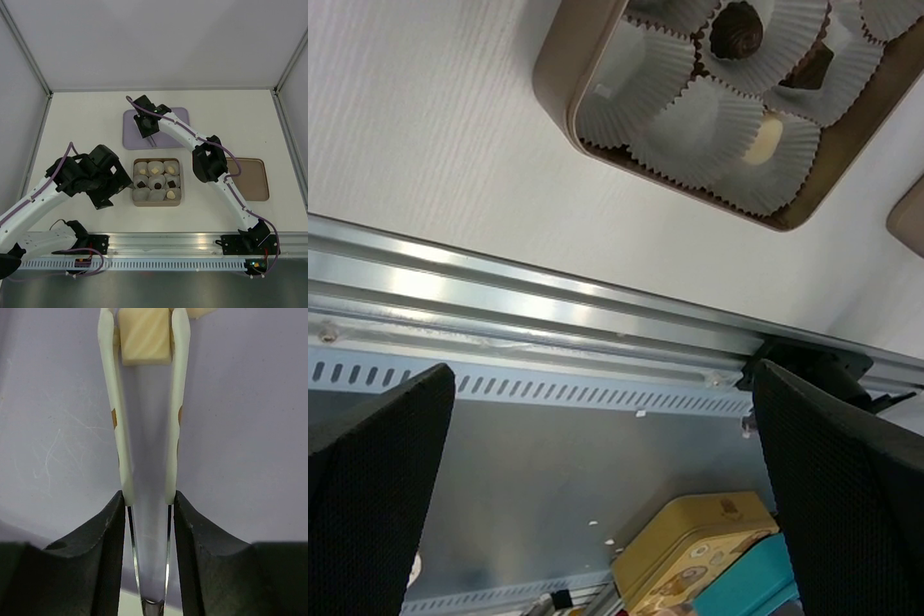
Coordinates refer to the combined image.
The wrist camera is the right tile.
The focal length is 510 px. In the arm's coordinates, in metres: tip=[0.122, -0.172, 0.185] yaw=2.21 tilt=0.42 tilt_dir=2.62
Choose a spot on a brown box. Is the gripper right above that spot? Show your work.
Brown box: at (558, 70)
Spot straight below the gripper: (475, 143)
Offset right in the image ~ 0.039 m
Offset up in the image ~ 0.041 m
Image right, in the arm's axes = (cos(yaw), sin(yaw)) = (cos(2.21), sin(2.21)) = (-0.597, 0.803)
Image up, in the arm's axes = (-sin(yaw), cos(yaw)) = (-0.803, -0.597)
Move = offset right * image right + offset up * image up = 0.039 * (-0.597, 0.803) + 0.041 * (-0.803, -0.597) = (-0.056, 0.007) m
Target = tip + move = (0.122, -0.172) + (-0.056, 0.007) = (0.066, -0.165) m
Distance to move = sqrt((-0.056)**2 + 0.007**2) = 0.056 m
Lined up (within 0.02 m)? 0.056 >= 0.02, so no
